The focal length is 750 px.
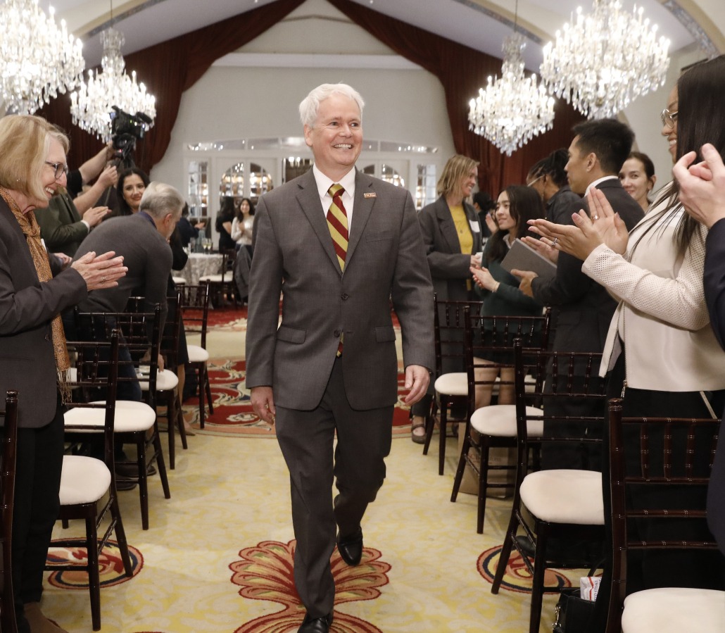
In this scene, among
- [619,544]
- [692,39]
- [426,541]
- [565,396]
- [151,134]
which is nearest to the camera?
[619,544]

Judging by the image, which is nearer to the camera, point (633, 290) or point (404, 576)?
point (633, 290)

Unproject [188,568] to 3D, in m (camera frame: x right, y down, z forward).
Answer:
(-0.68, 0.98, 2.93)

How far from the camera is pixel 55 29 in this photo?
7270 mm

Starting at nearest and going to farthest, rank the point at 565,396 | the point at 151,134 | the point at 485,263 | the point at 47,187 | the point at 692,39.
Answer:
the point at 47,187, the point at 565,396, the point at 485,263, the point at 692,39, the point at 151,134

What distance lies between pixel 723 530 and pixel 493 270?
118 inches

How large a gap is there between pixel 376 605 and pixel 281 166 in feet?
38.1

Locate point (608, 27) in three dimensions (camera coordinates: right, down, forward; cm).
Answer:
(230, -270, 699)

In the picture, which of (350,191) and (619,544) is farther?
(350,191)

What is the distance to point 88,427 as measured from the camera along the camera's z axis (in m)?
2.79

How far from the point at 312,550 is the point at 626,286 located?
4.12 feet

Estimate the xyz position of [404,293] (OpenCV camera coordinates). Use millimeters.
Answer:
(137, -76, 2445)

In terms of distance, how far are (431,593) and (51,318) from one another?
5.43 ft

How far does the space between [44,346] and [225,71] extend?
1197cm

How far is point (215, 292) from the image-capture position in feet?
34.4

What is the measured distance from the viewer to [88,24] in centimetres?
984

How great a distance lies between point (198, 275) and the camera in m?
10.3

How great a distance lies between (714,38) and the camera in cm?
755

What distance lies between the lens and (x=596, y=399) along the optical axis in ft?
9.87

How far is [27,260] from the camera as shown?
2061 mm

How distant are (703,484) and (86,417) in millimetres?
2388

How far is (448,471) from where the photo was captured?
4145 mm

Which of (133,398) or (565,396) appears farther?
(133,398)
